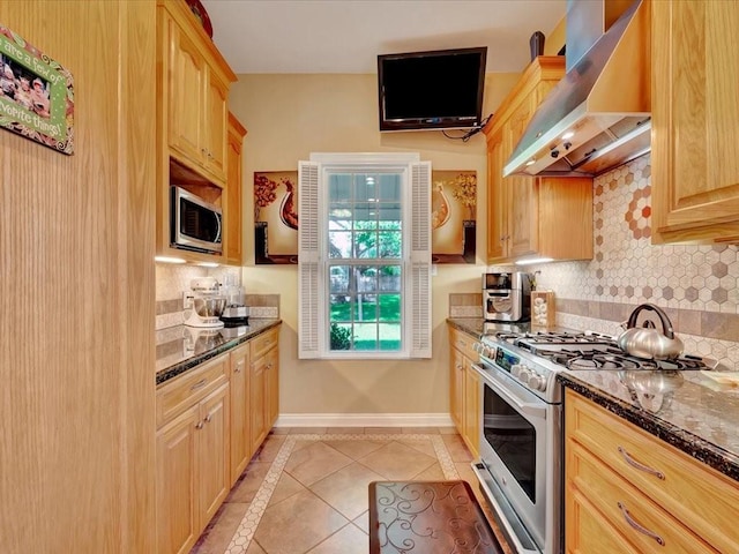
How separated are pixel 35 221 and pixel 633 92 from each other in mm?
1915

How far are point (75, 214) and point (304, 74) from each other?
297 cm

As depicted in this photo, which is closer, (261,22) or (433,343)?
(261,22)

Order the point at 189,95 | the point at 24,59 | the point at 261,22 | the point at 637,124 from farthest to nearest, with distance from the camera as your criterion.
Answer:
the point at 261,22
the point at 189,95
the point at 637,124
the point at 24,59

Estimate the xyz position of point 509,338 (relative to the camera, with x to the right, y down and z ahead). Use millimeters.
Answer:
(779, 343, 1946)

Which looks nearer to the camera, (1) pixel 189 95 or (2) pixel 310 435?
(1) pixel 189 95

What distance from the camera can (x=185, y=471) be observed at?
153 centimetres

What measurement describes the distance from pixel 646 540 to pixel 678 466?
250 mm

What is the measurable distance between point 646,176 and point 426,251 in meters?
1.63

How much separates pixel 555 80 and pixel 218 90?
2102mm

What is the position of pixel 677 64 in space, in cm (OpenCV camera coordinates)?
(97, -67, 111)

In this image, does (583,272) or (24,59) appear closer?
(24,59)

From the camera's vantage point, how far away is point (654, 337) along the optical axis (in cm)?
138

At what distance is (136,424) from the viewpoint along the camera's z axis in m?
0.85

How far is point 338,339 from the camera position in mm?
3193

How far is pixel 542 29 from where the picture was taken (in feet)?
8.52

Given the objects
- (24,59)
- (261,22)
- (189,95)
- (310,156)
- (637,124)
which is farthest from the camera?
(310,156)

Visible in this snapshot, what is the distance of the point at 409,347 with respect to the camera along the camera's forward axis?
311 centimetres

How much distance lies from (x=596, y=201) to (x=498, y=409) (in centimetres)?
138

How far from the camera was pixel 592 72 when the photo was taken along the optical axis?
1507 mm

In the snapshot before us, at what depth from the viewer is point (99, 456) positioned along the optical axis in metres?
0.73

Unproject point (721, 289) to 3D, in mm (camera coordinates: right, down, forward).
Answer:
(1360, 47, 1356)

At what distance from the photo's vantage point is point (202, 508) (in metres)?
1.69
